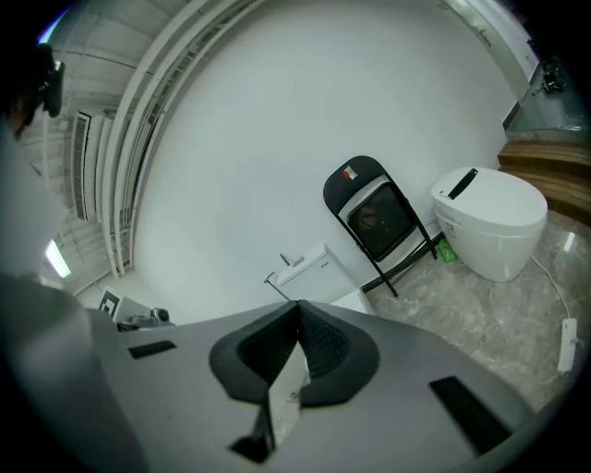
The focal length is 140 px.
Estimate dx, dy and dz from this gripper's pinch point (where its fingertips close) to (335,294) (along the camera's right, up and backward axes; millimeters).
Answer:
(254, -322, -694)

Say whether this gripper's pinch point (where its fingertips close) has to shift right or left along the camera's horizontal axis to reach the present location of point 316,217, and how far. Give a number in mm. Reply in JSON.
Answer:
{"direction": "right", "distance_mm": 158}

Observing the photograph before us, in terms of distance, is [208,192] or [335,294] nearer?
[335,294]

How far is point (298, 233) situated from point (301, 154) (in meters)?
0.565

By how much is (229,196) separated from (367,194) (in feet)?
3.391

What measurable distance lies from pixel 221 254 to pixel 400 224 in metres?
1.532

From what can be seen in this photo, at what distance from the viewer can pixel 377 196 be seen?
2.672ft

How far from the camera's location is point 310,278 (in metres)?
0.782

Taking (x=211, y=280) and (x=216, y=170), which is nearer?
(x=216, y=170)

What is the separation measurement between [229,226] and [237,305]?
0.951 meters

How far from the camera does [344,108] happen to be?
0.713m

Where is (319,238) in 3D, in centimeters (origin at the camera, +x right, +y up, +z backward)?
(18.0, -4.2, -105.7)

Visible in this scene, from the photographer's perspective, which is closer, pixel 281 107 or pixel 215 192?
pixel 281 107

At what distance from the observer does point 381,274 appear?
0.884m

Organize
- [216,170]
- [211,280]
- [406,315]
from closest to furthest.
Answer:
[406,315], [216,170], [211,280]

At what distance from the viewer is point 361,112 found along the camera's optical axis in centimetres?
70.1

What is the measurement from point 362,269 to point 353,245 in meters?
0.249

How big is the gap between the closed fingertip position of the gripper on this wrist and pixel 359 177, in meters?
0.907

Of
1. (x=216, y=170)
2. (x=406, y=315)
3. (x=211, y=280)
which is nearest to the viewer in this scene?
(x=406, y=315)

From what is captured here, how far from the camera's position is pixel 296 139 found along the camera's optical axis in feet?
2.746

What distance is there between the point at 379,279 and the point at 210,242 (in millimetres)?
1599

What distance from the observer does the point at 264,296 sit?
1333mm

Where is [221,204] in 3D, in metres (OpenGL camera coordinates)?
(-0.621, 0.240, -1.072)

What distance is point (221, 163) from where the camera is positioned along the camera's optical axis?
959mm

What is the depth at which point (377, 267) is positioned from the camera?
2.878 ft

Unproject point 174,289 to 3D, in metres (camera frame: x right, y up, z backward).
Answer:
(-1.818, -0.844, -1.614)

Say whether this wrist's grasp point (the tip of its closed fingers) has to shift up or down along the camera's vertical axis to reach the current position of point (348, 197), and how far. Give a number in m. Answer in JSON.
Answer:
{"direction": "up", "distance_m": 0.284}
